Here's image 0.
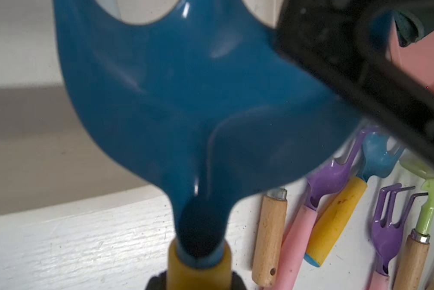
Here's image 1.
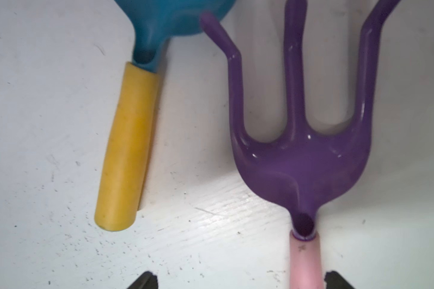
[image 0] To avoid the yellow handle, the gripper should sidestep left.
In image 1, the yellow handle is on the left.
